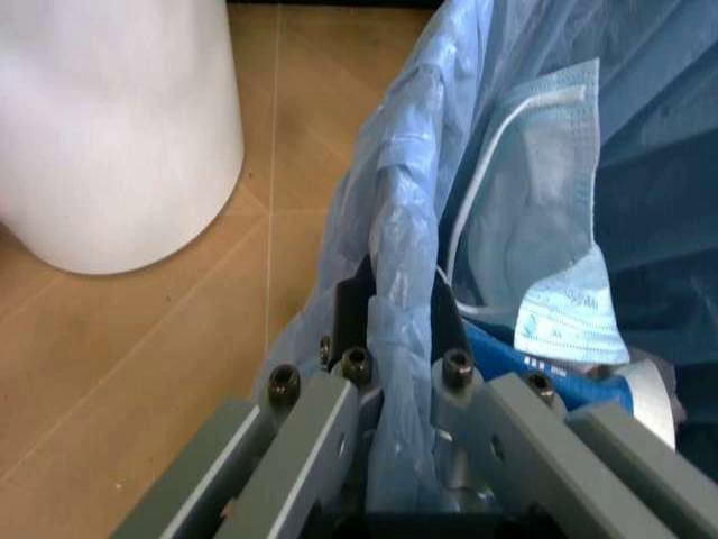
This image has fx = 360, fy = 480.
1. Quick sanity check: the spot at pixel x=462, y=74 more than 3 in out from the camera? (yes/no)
Yes.
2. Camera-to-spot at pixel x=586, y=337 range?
6.4 in.
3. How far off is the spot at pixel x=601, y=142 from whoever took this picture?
7.4 in.
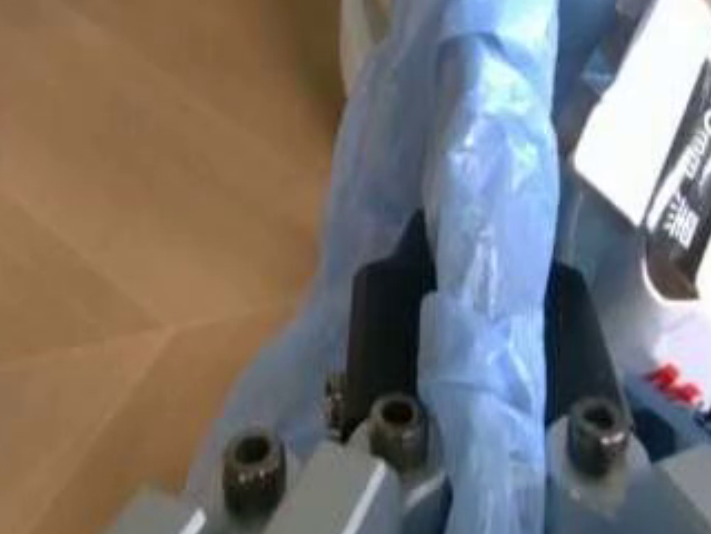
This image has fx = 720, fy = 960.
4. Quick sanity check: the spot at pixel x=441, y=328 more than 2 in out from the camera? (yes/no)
Yes.
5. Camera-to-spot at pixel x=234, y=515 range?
3.5 in.
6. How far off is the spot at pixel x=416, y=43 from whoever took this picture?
4.5 in.
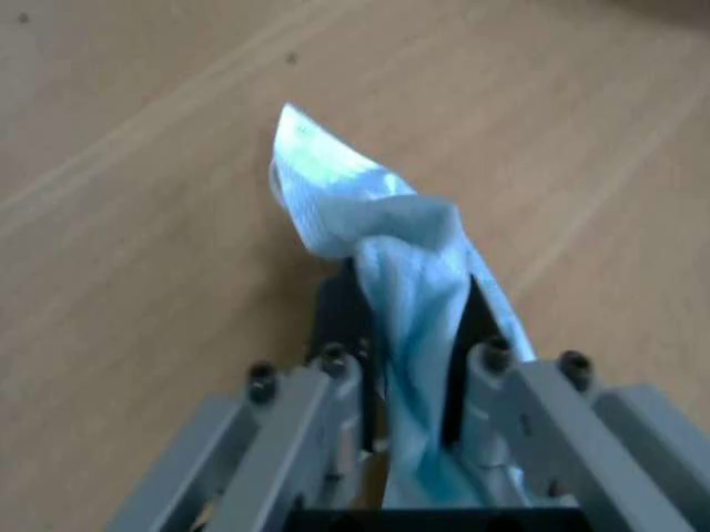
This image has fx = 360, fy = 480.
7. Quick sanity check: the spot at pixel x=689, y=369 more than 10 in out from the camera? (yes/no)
No.
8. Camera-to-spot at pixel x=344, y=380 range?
3.5 in.
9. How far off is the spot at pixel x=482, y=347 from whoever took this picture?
3.6 in.
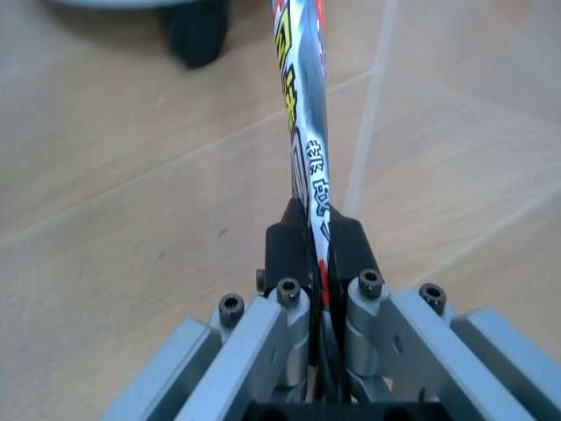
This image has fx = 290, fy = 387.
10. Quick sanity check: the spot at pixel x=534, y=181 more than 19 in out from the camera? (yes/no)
No.
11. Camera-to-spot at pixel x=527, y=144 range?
10.6 in.
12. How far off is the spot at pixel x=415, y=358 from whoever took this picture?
2.7 in.
